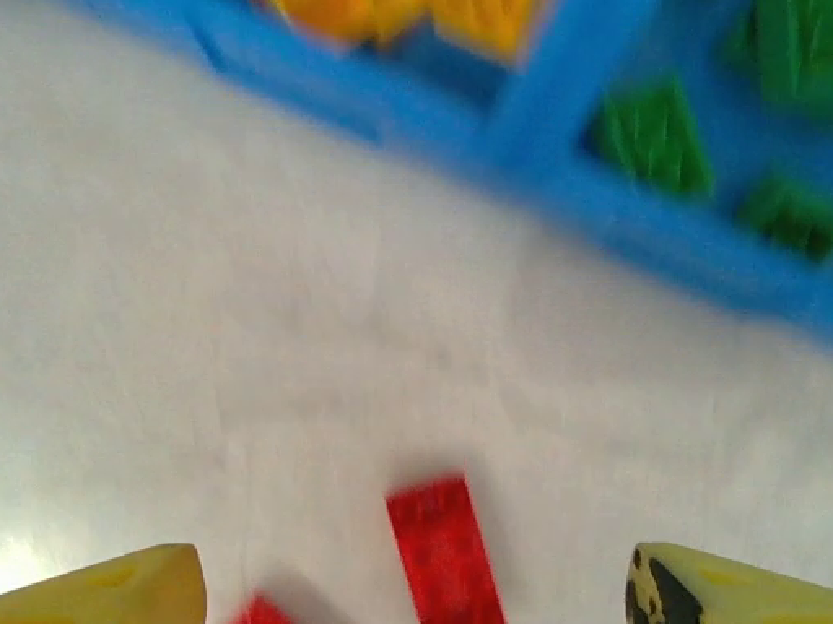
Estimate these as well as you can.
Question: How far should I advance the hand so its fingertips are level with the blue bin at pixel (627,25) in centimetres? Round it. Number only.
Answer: 11

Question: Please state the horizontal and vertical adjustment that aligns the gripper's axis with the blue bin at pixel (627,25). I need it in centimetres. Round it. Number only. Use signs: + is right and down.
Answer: (5, -7)

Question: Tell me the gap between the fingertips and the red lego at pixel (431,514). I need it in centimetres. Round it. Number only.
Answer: 15

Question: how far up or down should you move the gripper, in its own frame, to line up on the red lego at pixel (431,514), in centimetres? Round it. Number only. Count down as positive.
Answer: 9

